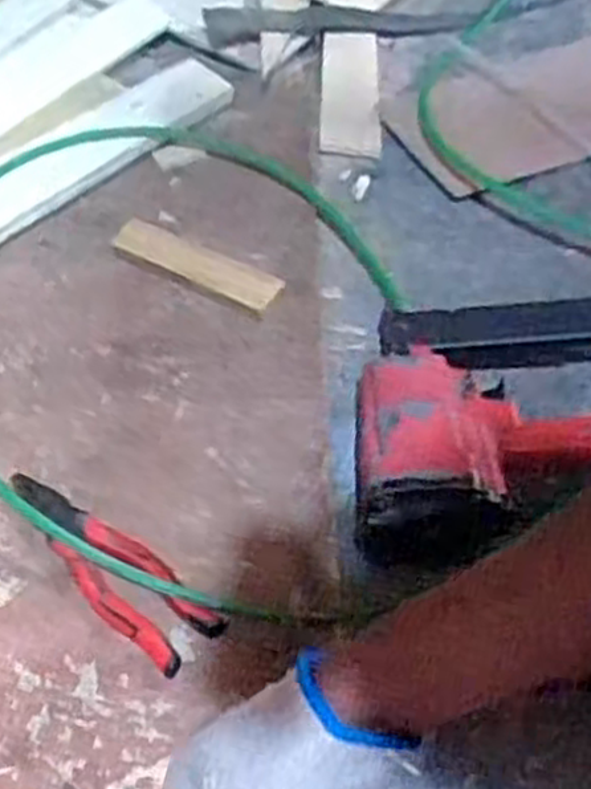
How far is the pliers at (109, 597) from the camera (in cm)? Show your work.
Opposite edges: (11, 476), (224, 631)
True span across the view ≈ 18.0 cm
Span in pixels = √((224 − 11)² + (631 − 476)²) = 263 px
Focal length ≈ 960 px
Distance from the camera = focal length × true span / span in pixels = 960 × 18.0 / 263 = 65.7 cm
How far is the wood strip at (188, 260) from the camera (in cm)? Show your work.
Opposite edges: (119, 230), (274, 299)
True span across the view ≈ 14.2 cm
Span in pixels = √((274 − 119)² + (299 − 230)²) = 170 px
Distance from the camera = focal length × true span / span in pixels = 960 × 14.2 / 170 = 80.2 cm
